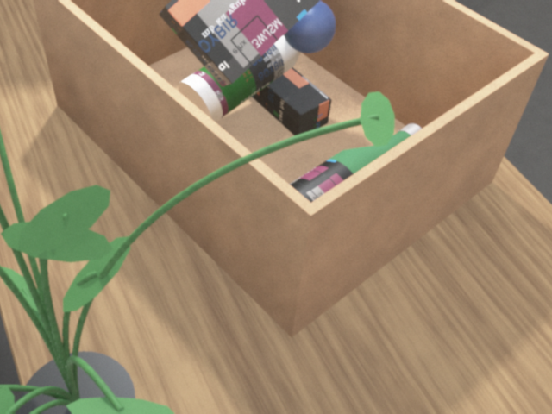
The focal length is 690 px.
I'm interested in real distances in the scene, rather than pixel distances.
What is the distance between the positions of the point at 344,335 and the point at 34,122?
42.6 cm

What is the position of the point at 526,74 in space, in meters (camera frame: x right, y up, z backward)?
(0.223, 0.118, -0.626)

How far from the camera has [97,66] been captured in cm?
65.1

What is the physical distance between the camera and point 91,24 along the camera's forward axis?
62.3 cm

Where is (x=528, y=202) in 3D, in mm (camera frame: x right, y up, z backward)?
(268, 5, -746)

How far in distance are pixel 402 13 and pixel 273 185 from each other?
31.6cm

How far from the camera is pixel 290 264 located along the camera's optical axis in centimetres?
55.2

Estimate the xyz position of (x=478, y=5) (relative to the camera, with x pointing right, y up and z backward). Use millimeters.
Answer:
(777, 774, -2693)

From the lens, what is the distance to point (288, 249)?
0.54 metres

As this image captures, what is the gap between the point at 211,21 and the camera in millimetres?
649

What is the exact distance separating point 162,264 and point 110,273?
0.27 metres

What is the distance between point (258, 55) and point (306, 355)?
0.28 meters

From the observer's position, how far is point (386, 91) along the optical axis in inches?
31.66

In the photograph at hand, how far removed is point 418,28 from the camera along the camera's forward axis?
2.368 feet

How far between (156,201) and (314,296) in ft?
0.69

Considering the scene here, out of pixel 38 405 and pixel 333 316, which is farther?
pixel 333 316

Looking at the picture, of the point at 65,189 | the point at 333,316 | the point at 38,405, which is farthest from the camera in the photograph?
the point at 65,189

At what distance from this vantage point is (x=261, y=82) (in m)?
0.75

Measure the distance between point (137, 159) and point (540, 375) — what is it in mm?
425

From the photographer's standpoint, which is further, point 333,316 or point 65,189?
point 65,189

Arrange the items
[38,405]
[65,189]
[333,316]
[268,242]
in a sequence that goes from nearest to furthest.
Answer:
[38,405], [268,242], [333,316], [65,189]

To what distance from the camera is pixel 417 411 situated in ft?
1.91
